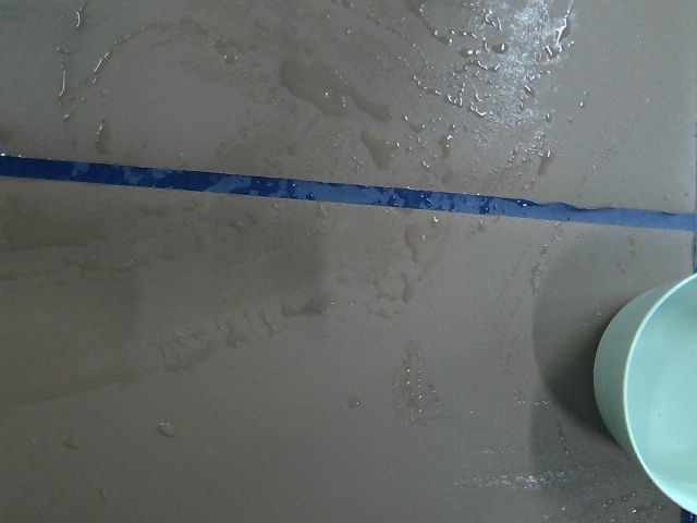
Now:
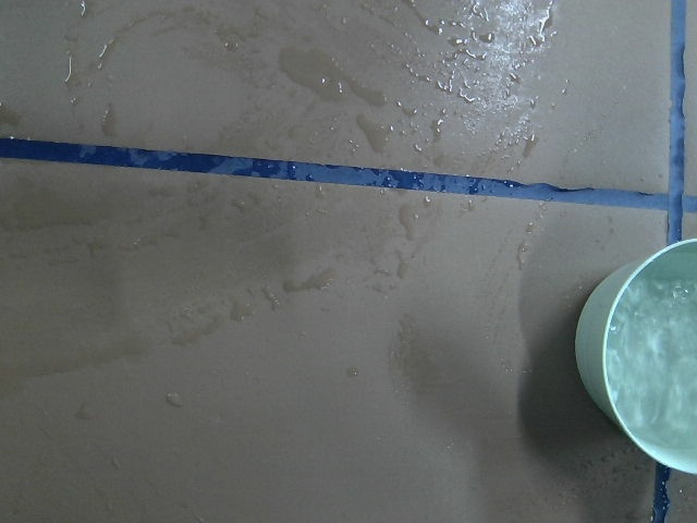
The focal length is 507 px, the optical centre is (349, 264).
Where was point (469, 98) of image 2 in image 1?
[481, 112]
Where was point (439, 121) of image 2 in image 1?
[448, 137]
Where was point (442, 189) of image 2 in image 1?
[451, 208]
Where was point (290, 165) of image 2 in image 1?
[290, 183]
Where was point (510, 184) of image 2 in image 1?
[523, 203]
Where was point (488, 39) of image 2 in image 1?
[501, 50]
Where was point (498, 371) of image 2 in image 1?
[510, 402]
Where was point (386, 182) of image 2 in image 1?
[391, 201]
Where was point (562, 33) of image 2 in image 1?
[580, 43]
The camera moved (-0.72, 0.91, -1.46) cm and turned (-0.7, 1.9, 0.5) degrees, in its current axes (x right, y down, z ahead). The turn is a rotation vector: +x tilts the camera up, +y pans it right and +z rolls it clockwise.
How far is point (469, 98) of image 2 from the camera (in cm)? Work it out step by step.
Match in image 1: (481, 112)
Lens distortion: small
With the camera's turn undone = (481, 112) rotated by (0.7, -1.9, -0.5) degrees = (462, 105)
Disparity in x = 462 - 469 = -7 px, too small to triangulate
Depth by eye ~ 28.7 cm
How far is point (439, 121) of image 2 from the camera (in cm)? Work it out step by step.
Match in image 1: (448, 137)
Lens distortion: small
With the camera's turn undone = (448, 137) rotated by (0.7, -1.9, -0.5) degrees = (430, 130)
Disparity in x = 430 - 439 = -9 px, too small to triangulate
Depth by eye ~ 28.4 cm
